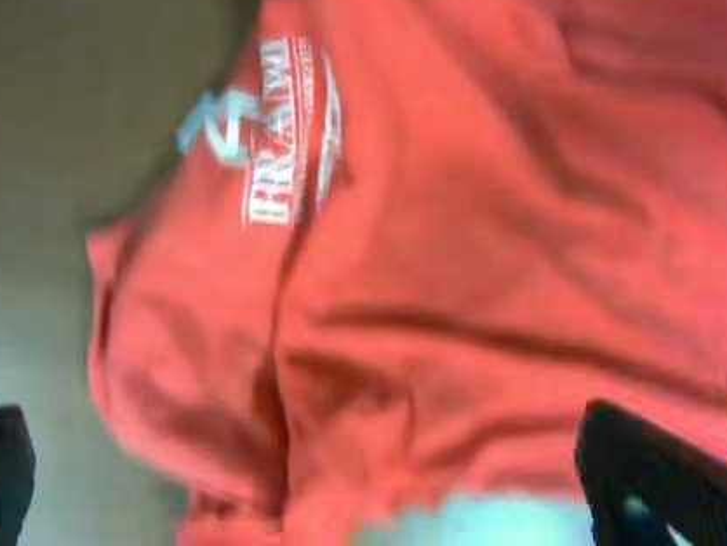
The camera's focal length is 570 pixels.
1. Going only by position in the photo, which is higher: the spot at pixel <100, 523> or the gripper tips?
the gripper tips
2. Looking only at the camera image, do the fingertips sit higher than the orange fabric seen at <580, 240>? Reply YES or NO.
NO
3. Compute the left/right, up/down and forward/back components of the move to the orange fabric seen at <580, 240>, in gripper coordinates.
174 millimeters to the right, 91 millimeters down, 253 millimeters forward
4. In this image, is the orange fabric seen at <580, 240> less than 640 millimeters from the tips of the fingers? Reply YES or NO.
YES
